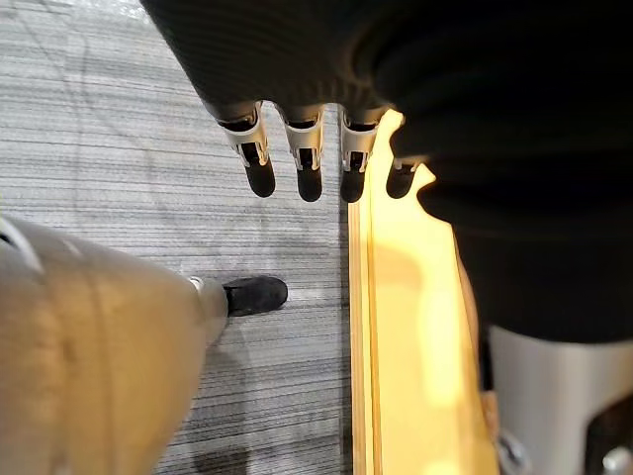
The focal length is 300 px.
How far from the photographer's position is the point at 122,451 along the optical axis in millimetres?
111

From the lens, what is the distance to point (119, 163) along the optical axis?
0.51 meters

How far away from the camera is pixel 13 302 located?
3.20 inches

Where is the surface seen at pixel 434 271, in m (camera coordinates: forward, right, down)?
(0.416, 0.152, 0.034)

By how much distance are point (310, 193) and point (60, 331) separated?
13.3 cm

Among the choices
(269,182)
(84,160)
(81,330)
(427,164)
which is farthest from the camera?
(84,160)

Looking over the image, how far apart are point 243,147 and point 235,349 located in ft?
1.51

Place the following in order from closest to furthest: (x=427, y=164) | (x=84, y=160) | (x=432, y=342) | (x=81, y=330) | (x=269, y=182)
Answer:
(x=427, y=164)
(x=81, y=330)
(x=269, y=182)
(x=432, y=342)
(x=84, y=160)

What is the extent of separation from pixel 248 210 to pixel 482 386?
52.4cm

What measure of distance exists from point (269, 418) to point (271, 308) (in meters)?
0.19

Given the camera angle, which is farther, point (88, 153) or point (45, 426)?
point (88, 153)

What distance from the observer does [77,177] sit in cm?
49.2

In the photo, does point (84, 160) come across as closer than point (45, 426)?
No

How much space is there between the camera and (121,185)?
1.660 feet

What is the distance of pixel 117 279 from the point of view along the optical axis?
4.92 inches

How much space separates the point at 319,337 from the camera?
562mm

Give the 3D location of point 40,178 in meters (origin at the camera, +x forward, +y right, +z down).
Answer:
(0.478, -0.461, -0.110)

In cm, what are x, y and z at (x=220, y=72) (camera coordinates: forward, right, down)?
(7.3, -2.6, -4.3)

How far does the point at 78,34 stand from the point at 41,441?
2.391 ft

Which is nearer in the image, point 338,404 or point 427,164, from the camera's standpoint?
point 427,164

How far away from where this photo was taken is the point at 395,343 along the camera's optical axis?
389 millimetres

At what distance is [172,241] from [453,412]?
0.51 m

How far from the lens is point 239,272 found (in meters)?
0.54
